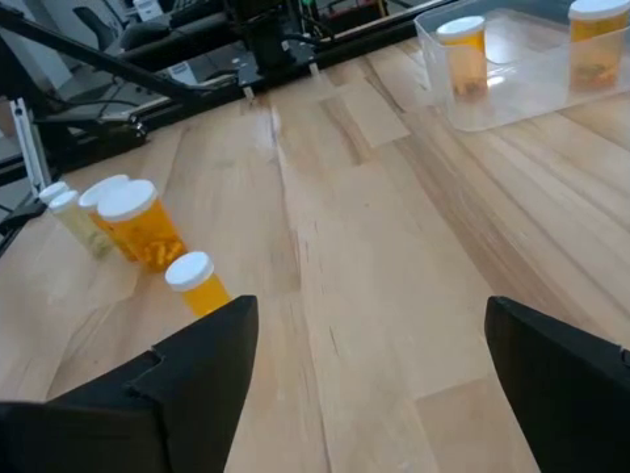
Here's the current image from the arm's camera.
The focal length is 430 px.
Question: Could you tell me the width of the round white cap at (189,271) (centimeters)?
Answer: About 2.6 cm

